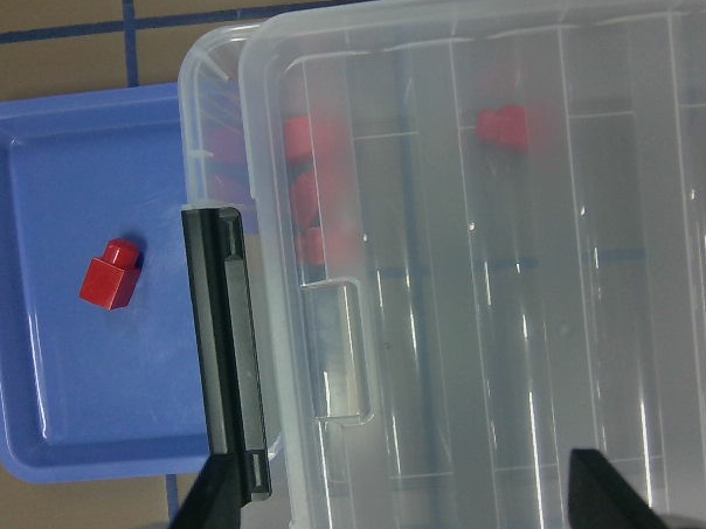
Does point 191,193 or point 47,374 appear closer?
point 191,193

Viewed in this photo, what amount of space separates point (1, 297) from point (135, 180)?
15.2 cm

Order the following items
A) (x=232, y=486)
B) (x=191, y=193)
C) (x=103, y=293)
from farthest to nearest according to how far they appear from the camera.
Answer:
(x=103, y=293), (x=191, y=193), (x=232, y=486)

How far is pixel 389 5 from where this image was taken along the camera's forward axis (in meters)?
0.275

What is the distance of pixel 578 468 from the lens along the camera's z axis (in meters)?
0.137

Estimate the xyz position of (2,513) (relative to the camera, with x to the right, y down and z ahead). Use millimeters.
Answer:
(-329, 234, 509)

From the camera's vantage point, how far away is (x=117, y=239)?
1.570ft

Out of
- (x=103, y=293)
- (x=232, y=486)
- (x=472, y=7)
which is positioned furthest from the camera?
(x=103, y=293)

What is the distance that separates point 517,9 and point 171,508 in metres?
0.491

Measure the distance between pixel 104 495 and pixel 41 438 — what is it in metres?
0.078

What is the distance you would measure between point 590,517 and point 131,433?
0.460 meters

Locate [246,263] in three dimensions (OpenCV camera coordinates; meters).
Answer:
(-0.061, -0.001, 0.308)

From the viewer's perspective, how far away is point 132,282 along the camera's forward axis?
1.582ft

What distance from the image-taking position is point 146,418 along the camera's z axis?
49.6 centimetres

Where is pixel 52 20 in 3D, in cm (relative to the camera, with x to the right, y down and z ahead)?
(-26.9, -21.9, 48.6)

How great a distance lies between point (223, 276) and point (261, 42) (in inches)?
5.14

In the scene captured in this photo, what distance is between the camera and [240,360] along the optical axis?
0.304m

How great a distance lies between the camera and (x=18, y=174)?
49.1 centimetres

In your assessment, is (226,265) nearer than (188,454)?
Yes

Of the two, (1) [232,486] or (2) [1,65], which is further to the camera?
(2) [1,65]

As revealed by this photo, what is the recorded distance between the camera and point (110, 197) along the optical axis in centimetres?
48.9

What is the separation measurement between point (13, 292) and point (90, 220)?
93 millimetres

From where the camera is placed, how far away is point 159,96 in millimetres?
454
